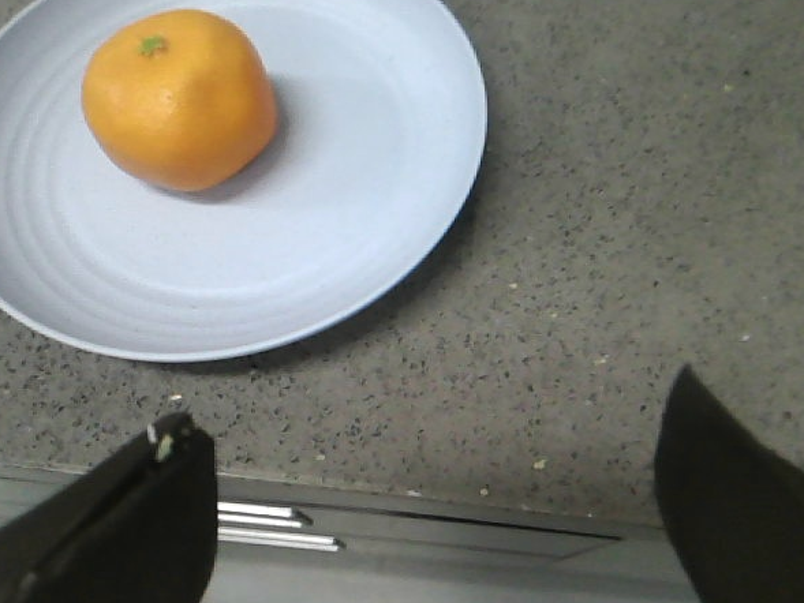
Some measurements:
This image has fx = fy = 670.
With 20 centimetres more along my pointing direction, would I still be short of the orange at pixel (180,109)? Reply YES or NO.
NO
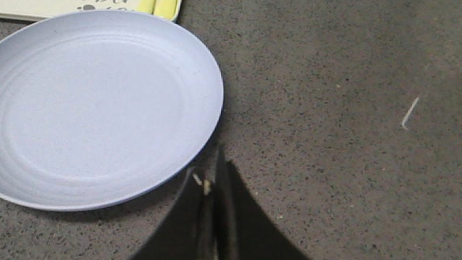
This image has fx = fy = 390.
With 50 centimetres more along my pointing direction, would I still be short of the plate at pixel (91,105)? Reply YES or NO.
NO
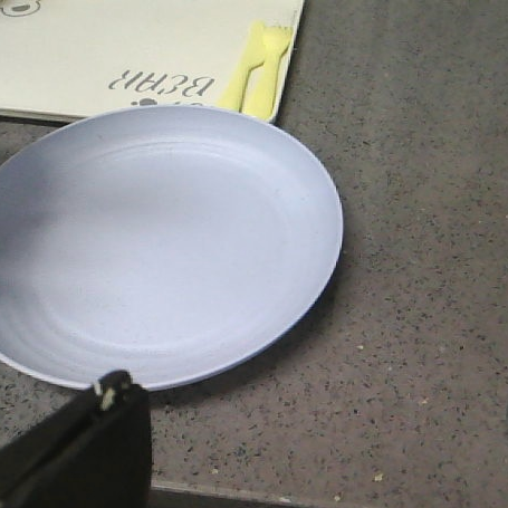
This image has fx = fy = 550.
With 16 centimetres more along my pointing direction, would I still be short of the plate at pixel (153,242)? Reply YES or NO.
YES
